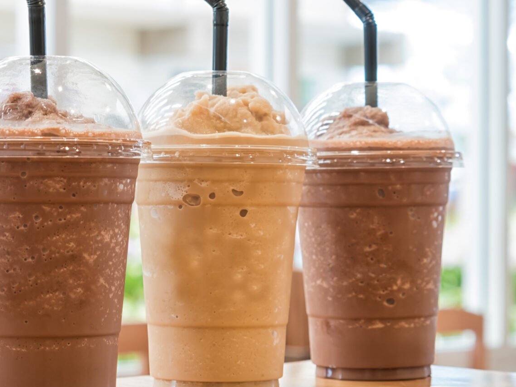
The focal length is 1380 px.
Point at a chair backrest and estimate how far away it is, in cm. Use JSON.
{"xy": [463, 324], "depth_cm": 155.3}
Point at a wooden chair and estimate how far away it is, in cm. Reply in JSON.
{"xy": [297, 322], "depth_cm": 146.1}
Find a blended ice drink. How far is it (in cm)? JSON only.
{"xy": [41, 232], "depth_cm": 68.3}
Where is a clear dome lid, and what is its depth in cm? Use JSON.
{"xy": [40, 113], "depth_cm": 69.7}
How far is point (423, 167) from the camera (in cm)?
81.6
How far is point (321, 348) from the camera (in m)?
0.85
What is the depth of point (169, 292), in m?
0.76
